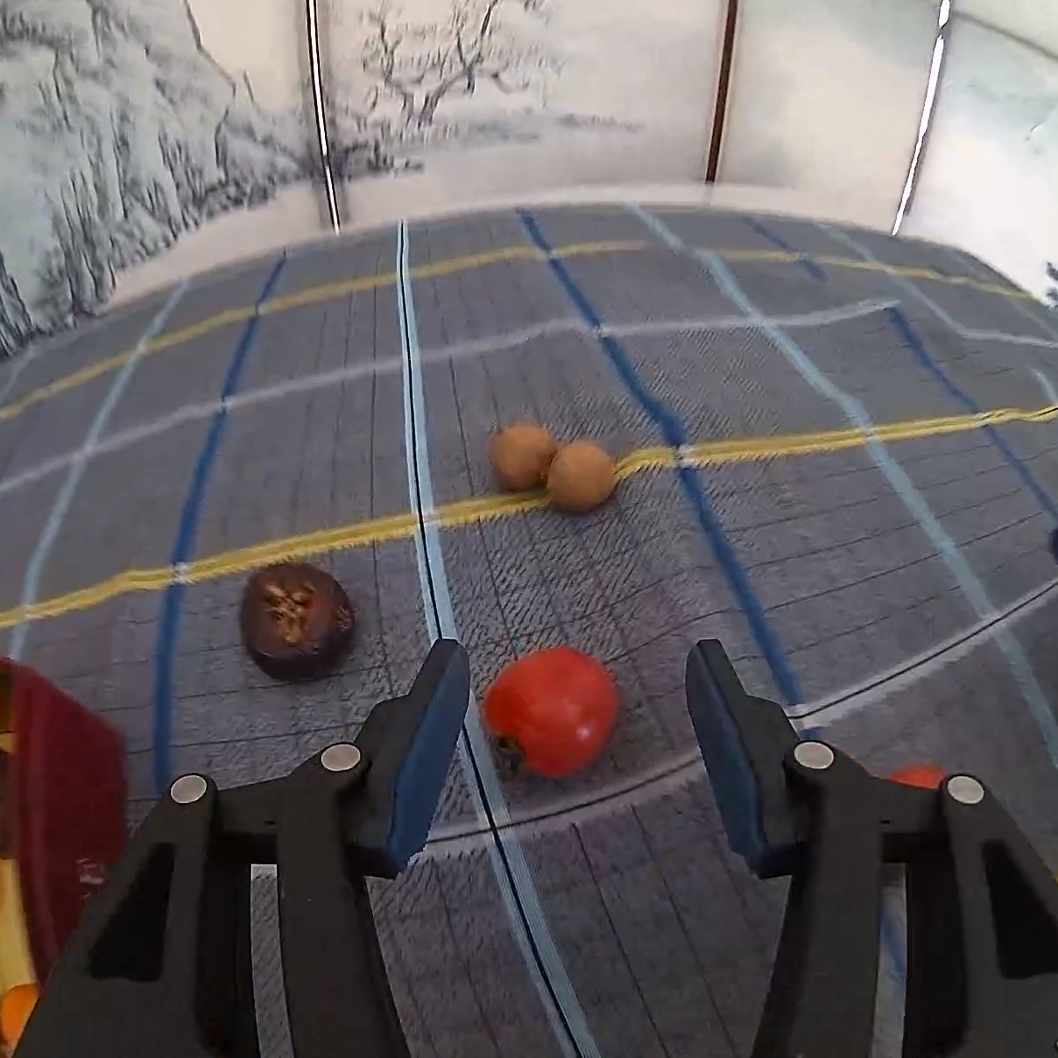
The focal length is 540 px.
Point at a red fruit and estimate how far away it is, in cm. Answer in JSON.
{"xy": [554, 713], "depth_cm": 12.0}
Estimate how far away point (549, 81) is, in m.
0.475
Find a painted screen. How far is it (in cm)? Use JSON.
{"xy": [497, 95], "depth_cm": 47.0}
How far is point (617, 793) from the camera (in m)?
0.130
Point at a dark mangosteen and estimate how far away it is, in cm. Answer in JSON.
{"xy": [298, 621], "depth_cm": 13.8}
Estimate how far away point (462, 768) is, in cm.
13.4
